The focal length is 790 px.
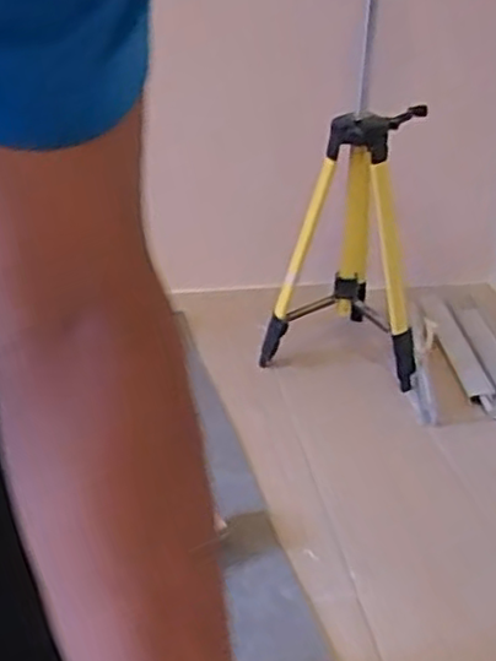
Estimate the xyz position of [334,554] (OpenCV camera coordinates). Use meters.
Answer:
(0.106, 0.277, 0.981)

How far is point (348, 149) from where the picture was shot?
47.11 inches

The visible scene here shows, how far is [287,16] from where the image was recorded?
4.346 feet

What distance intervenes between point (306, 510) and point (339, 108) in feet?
2.00

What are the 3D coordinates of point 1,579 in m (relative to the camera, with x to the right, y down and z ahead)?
(-0.157, 0.159, 0.495)

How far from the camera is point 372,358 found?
1381 millimetres

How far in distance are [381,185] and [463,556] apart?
53.5cm

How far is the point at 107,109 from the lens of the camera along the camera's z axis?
266 mm

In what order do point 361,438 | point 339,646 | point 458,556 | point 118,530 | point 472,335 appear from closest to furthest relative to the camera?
1. point 118,530
2. point 339,646
3. point 458,556
4. point 361,438
5. point 472,335

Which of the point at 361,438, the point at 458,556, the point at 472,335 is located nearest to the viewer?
the point at 458,556

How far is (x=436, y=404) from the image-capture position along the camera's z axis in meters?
1.22

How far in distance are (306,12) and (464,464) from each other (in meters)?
0.76

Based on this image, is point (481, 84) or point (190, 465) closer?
point (190, 465)

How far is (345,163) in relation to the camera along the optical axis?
1.23m

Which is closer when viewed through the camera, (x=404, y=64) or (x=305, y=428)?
(x=305, y=428)

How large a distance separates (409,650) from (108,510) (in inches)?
25.89

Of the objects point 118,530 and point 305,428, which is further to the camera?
point 305,428

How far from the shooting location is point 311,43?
1.30 meters

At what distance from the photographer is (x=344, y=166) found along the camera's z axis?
48.59 inches

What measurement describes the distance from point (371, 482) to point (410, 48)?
840 mm

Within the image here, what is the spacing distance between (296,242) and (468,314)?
0.40m

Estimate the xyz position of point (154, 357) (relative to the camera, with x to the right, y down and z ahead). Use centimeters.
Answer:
(-3.9, 1.1, 32.4)

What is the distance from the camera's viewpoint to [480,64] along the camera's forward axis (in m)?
1.41
